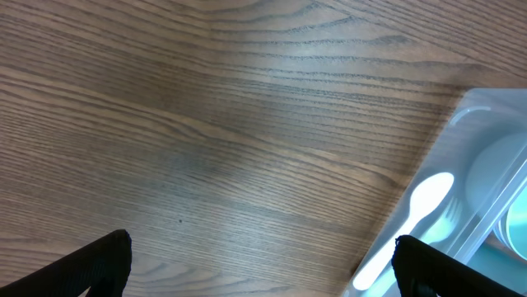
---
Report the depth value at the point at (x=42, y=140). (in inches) 9.3
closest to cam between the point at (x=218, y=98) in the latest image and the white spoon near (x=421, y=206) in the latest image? point at (x=218, y=98) in the latest image
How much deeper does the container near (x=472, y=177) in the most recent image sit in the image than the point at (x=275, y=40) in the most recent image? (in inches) 1.9
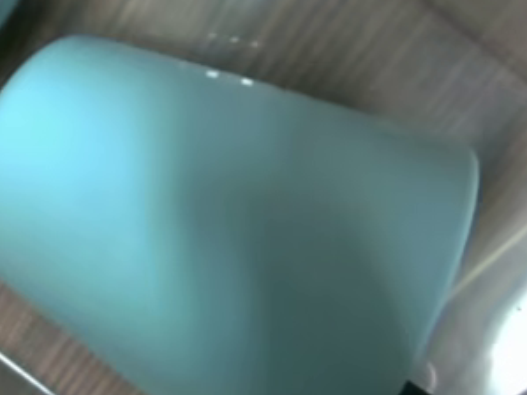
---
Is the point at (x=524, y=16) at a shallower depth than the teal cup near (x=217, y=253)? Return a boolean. false
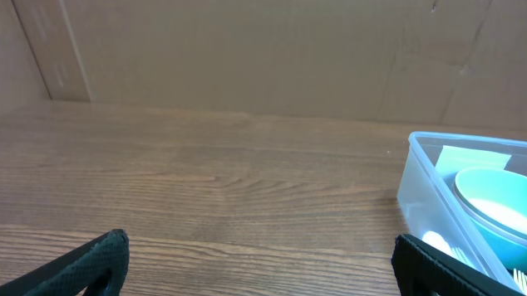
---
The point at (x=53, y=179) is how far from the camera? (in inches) 14.9
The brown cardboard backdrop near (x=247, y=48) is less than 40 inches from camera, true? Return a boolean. true
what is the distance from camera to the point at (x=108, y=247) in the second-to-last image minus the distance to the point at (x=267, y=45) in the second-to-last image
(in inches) -1.9
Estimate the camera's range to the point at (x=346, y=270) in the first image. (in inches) 12.0
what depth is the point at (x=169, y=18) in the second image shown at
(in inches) 5.7
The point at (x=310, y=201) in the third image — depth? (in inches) 14.4
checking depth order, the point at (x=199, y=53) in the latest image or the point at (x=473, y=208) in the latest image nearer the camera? point at (x=473, y=208) in the latest image
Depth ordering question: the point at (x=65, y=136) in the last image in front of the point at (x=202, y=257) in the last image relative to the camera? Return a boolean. false
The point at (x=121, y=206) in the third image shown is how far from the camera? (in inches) 13.4
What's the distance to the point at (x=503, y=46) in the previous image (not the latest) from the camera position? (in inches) 5.8
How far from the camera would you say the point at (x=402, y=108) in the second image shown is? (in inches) 6.0
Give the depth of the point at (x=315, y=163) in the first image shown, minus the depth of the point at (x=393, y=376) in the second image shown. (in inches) 6.7
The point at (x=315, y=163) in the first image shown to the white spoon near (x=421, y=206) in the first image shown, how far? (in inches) 5.0
